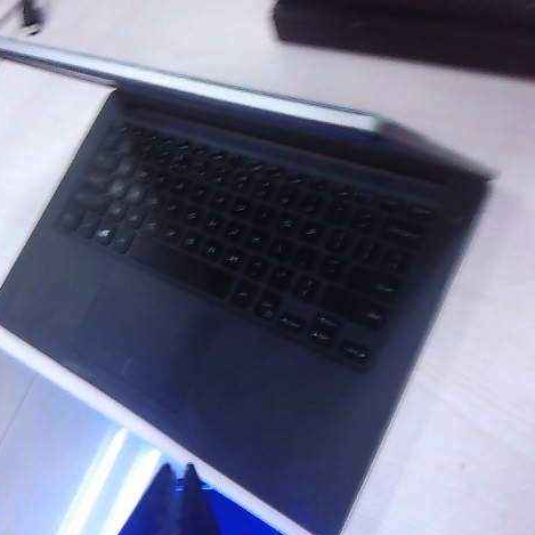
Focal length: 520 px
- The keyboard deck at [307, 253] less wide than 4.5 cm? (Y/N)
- N.
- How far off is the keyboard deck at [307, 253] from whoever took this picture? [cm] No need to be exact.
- 33 cm.
